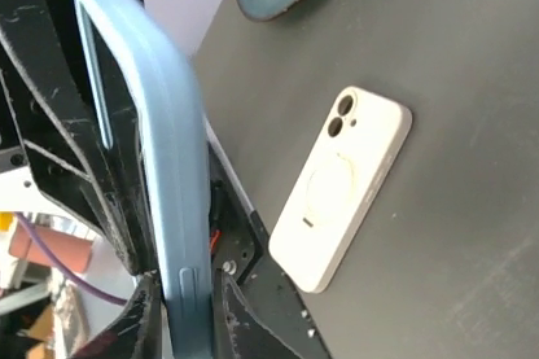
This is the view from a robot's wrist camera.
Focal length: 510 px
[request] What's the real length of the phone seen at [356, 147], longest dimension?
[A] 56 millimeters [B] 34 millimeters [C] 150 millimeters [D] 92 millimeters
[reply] C
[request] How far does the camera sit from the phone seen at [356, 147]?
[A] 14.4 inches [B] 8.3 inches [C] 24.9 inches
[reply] A
